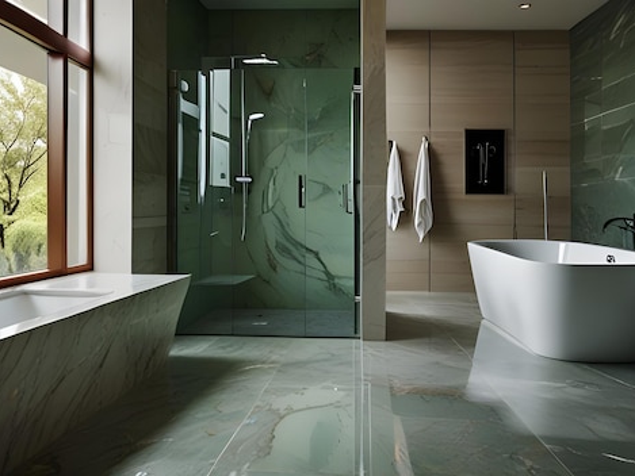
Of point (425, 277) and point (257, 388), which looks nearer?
point (257, 388)

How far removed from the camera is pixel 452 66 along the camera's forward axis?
6.21 metres

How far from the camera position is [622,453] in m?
2.15

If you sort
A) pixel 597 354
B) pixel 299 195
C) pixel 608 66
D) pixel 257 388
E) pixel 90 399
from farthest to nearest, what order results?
pixel 608 66, pixel 299 195, pixel 597 354, pixel 257 388, pixel 90 399

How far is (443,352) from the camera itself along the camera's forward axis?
3.81m

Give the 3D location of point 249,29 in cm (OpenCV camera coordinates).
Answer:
(-67, -206, 565)

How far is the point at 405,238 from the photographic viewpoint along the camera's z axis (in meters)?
6.29

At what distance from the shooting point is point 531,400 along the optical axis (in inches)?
110

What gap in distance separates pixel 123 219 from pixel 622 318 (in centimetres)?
319

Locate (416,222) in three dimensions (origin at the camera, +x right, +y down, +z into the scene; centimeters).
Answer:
(105, -17, 613)

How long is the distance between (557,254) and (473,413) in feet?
9.52

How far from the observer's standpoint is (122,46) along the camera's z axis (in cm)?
386

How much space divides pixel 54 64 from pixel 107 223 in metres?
1.06

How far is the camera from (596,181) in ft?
18.0

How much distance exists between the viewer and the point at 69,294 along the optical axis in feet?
9.37

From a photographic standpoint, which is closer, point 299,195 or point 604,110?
point 299,195

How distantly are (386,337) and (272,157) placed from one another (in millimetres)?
1592

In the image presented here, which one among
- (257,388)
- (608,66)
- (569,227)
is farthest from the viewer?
(569,227)

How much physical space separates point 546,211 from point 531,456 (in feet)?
14.7

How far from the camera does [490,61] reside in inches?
245

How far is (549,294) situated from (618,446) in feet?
4.58

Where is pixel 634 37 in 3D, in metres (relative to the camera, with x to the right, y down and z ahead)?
(2.59, -1.65, 4.74)

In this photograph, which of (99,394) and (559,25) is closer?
(99,394)
